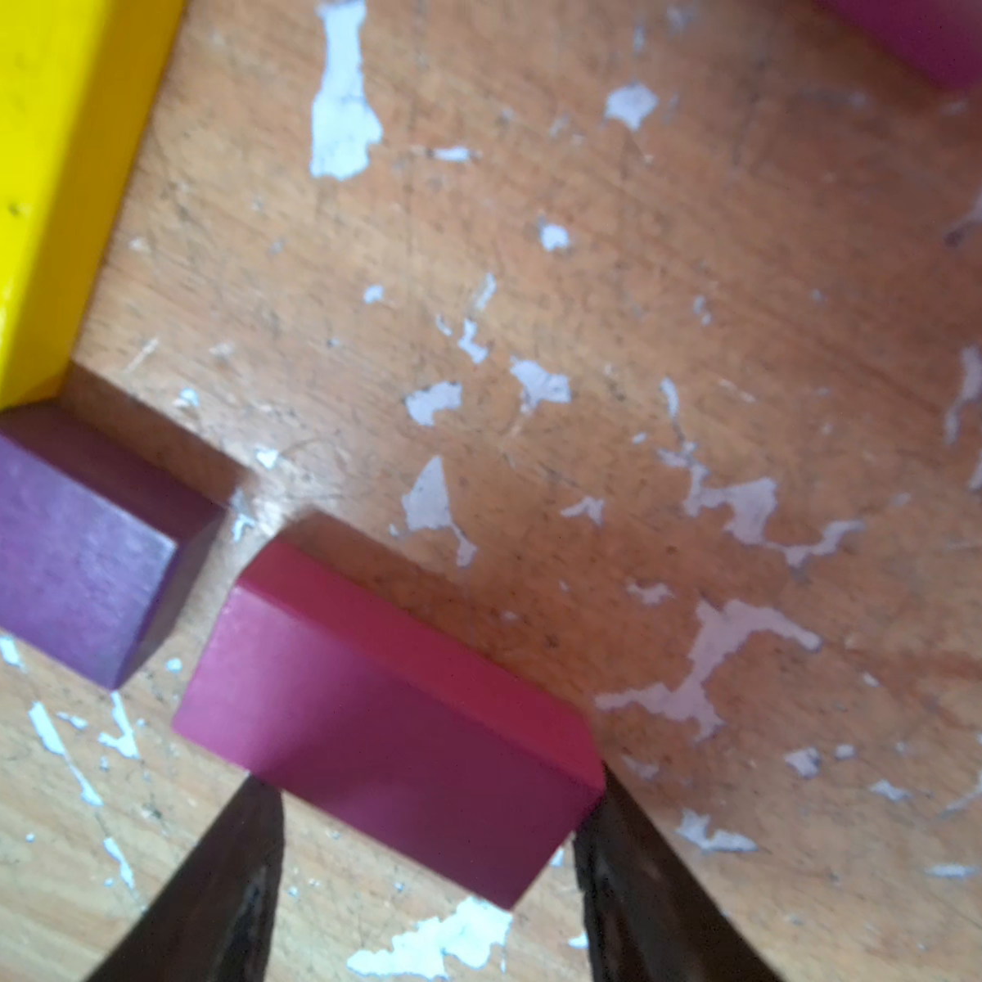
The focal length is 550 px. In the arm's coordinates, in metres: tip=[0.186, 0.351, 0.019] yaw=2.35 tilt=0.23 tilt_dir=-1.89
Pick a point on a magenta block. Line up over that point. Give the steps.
Magenta block: pixel (389, 722)
Going straight down, the gripper lands at: (433, 797)
Gap right in the image ≈ -0.005 m
Gap up in the image ≈ 0.020 m
Image right, in the arm's axes = (cos(yaw), sin(yaw)) = (cos(2.35), sin(2.35)) = (-0.703, 0.711)
Image up, in the arm's axes = (-sin(yaw), cos(yaw)) = (-0.711, -0.703)
Move = gap right * image right + gap up * image up = -0.005 * (-0.703, 0.711) + 0.020 * (-0.711, -0.703) = (-0.011, -0.018) m
New position = tip + move = (0.186, 0.351) + (-0.011, -0.018) = (0.175, 0.333) m
Length of the move = sqrt((-0.011)^2 + (-0.018)^2) = 0.021 m
Lined up already (within 0.02 m)? 0.021 >= 0.02, so no
